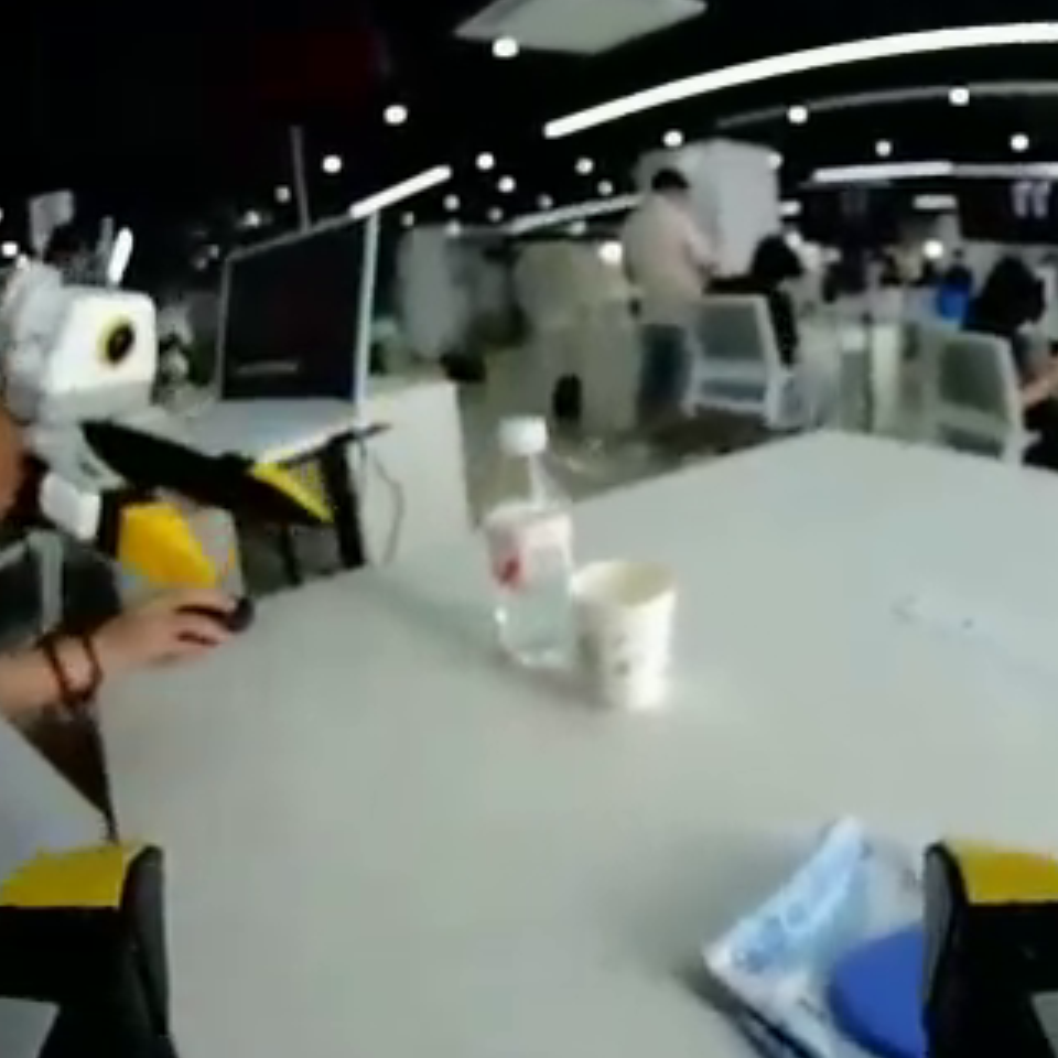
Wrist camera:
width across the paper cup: 0.06 m.
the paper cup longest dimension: 0.10 m.
